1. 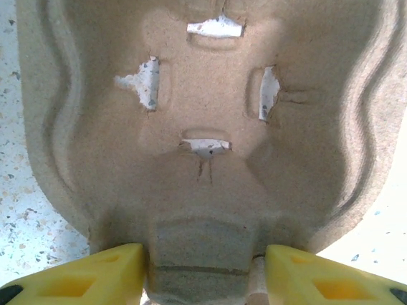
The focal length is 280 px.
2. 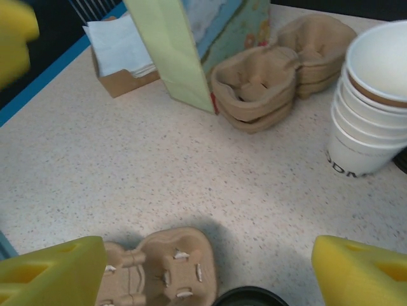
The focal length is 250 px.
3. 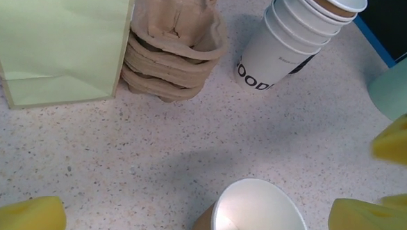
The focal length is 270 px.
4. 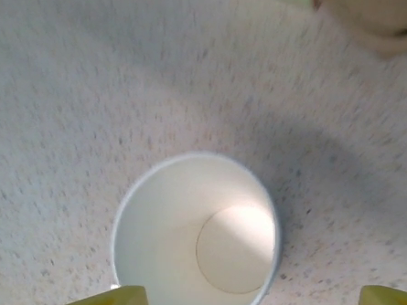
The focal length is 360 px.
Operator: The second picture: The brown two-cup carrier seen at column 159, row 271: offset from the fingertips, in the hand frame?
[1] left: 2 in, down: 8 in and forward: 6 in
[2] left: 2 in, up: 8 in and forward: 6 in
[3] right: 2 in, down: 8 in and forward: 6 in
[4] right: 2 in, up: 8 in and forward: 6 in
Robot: 1
